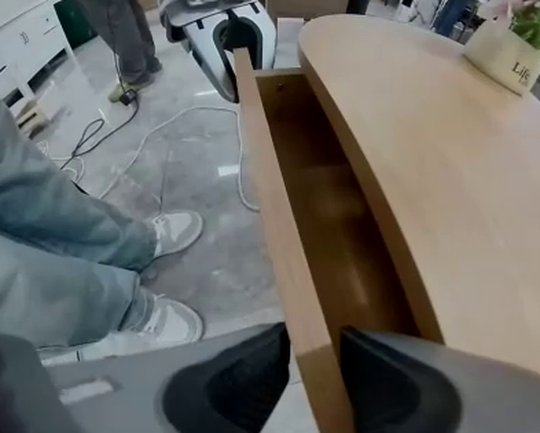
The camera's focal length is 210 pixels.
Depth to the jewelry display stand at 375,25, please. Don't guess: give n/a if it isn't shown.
n/a

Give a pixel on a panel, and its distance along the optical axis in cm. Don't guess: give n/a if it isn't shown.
315,380, 7.8 centimeters

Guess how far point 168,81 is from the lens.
100.1 centimeters

